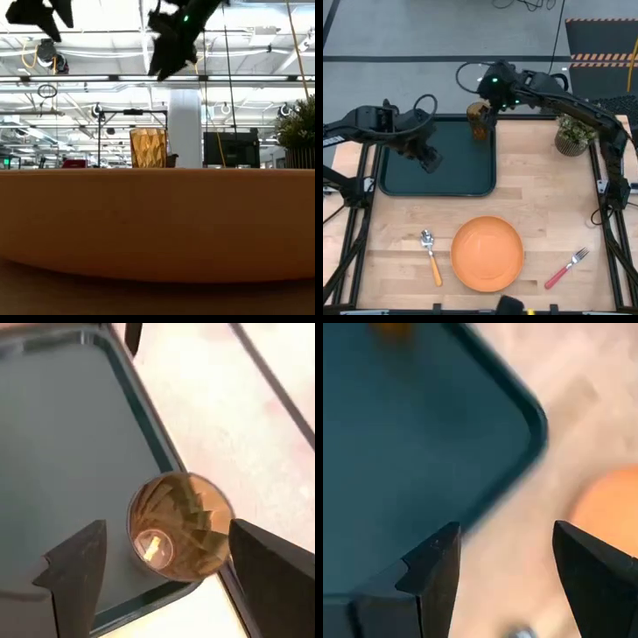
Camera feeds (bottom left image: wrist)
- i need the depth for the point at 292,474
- 150 cm.
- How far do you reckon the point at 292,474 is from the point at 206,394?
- 62 cm.
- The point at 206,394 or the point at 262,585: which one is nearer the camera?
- The point at 262,585.
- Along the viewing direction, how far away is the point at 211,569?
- 23 cm.
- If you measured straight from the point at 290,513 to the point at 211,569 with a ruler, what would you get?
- 133 cm.
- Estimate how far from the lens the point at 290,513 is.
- 142 cm.
